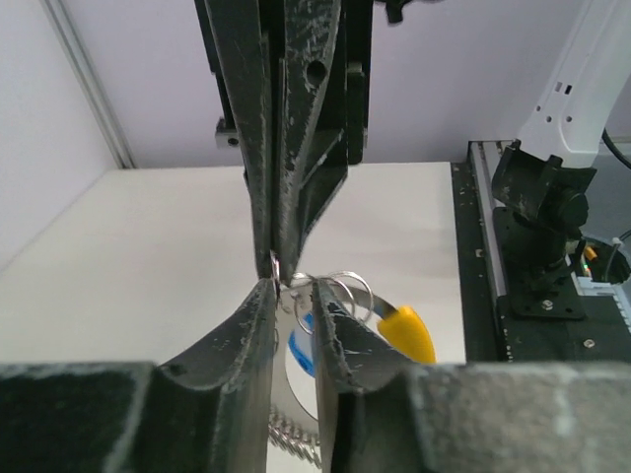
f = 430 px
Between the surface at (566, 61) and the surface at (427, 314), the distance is 28.8 centimeters.
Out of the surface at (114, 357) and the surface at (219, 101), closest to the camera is the surface at (114, 357).
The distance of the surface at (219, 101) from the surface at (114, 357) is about 52.0 centimeters.
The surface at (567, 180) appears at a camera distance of 42.5 centimeters.
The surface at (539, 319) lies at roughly 45.5 centimeters from the camera.
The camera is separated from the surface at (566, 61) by 40.6 centimeters.
